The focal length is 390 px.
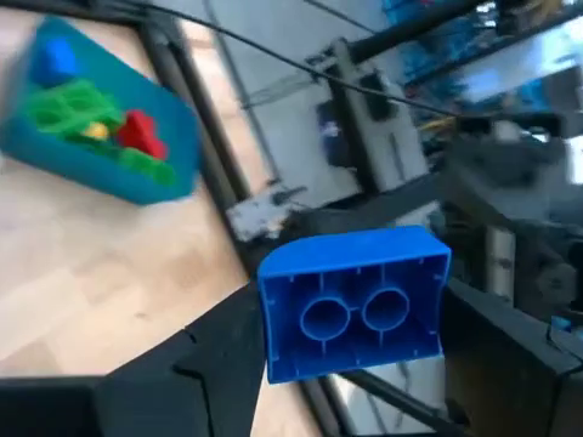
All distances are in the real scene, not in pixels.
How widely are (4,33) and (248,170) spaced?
14.43 inches

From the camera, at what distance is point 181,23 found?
0.612m

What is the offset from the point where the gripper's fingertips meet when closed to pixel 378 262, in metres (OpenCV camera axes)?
(0.004, -0.010, -0.018)

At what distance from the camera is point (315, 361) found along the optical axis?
9.9 cm

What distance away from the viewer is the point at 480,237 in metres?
0.222

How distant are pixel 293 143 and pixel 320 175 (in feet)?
1.100

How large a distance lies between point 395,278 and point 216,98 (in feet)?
2.036

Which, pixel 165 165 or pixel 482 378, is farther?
pixel 165 165

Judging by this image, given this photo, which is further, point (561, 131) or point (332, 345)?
point (561, 131)

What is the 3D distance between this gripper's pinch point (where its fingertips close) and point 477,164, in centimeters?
12.8

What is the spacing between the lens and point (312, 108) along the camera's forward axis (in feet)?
10.382

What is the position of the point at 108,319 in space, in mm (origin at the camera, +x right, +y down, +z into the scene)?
(-182, 101, 399)

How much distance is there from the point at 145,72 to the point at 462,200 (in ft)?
1.613

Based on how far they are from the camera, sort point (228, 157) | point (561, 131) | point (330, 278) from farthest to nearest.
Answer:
1. point (228, 157)
2. point (561, 131)
3. point (330, 278)

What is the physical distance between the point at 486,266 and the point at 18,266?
0.367 metres

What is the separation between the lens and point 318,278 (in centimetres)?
9.4

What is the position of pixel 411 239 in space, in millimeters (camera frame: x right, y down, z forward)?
(31, 6, 100)

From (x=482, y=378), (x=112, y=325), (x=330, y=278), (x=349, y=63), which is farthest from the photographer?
(x=349, y=63)

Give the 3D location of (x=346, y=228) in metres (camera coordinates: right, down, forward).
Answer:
(0.077, 0.015, 0.545)

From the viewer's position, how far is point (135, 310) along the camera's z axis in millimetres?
427

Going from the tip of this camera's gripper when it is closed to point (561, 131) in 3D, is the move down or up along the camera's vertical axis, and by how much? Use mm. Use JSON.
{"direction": "up", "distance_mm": 65}

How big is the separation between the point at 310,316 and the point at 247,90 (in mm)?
2509

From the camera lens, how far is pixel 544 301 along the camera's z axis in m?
0.212

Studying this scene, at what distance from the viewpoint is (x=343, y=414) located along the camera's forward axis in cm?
69.5

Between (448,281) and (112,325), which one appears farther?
(112,325)

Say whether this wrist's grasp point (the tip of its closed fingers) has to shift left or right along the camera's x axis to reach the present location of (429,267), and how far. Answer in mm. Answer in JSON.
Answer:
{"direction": "right", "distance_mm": 18}

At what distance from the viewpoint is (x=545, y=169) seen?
0.182 meters
